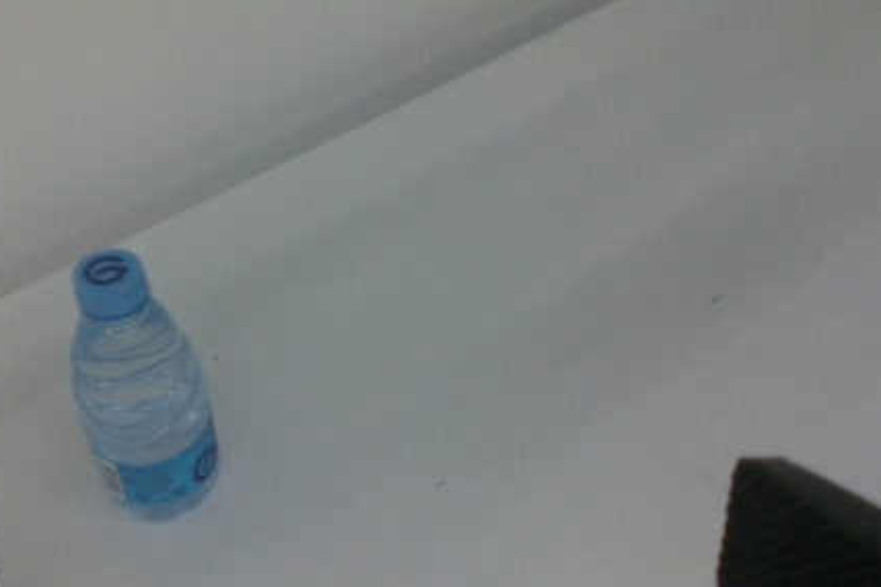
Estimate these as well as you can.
The gap from the gripper tips to the blue cap is around 0.300 metres.
Counting only the direction the gripper points, the bottle is ahead of the jaw tips by 0.287 metres.
For the fingers to line up with the bottle, the hand should shift 0.085 metres to the left.
